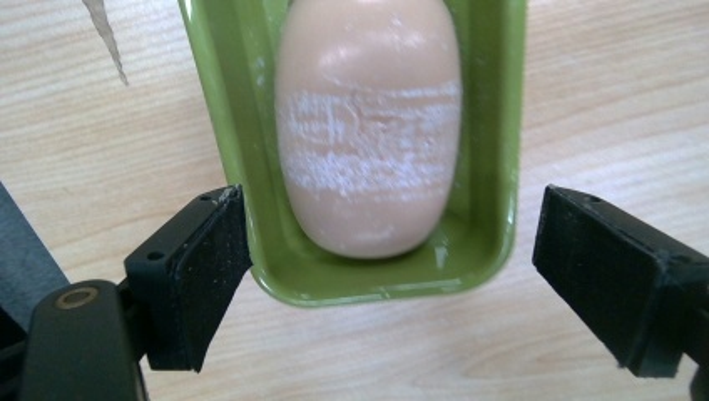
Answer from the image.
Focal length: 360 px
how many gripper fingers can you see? Two gripper fingers are visible, one on each side.
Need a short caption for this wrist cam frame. A pinkish-beige, soap-like bar in a green dish between two black gripper fingers.
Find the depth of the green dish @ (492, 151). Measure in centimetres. 11.5 cm
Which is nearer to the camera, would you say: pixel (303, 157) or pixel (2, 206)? pixel (303, 157)
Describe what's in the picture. A rounded beige bar with white, flaky marks across its middle sits in a green tray on a light wood-grain surface, with black gripper fingers to the left and right.
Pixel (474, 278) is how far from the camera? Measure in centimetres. 12.7 cm
